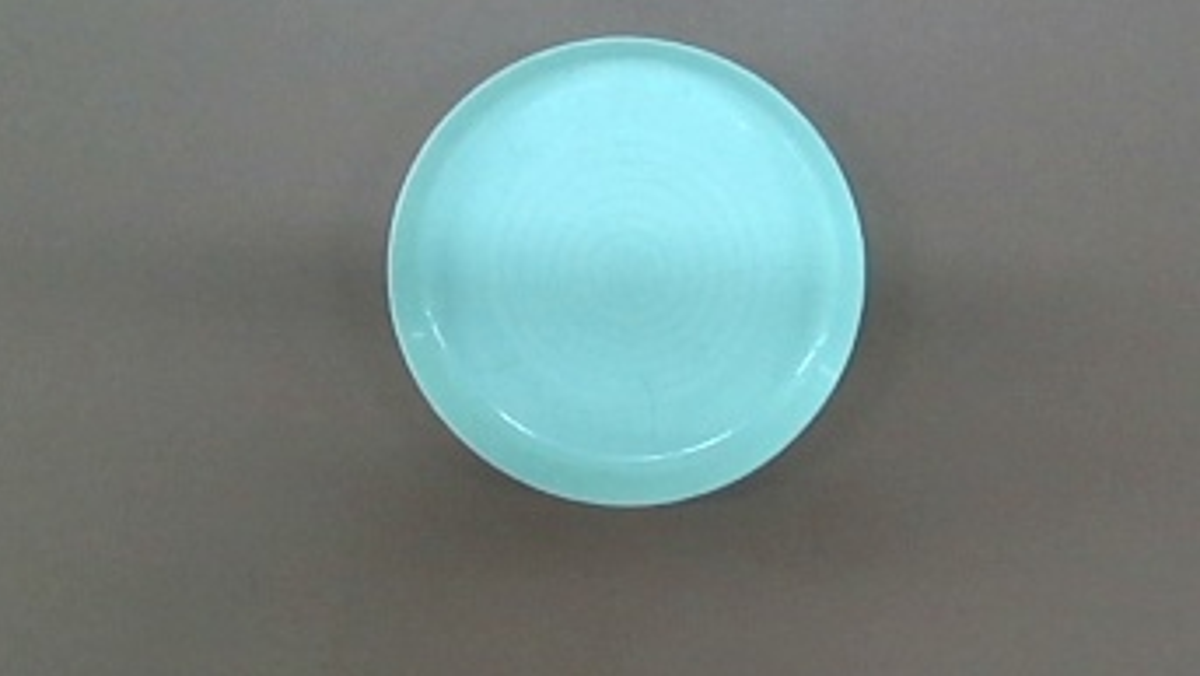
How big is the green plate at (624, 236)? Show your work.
Physical span: about 18.3 cm
Edge pixels: (390, 271), (862, 271)
Span in pixels = 862 - 390 = 472 px
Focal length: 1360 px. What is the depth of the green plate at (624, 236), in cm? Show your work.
Distance = focal length * physical span / span in pixels = 1360 * 18.3 / 472 = 52.7 cm
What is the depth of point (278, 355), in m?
0.541
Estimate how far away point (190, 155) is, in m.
0.524
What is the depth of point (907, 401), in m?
0.555
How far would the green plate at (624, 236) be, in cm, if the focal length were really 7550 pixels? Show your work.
Distance = focal length * physical span / span in pixels = 7550 * 18.3 / 472 = 292.7 cm
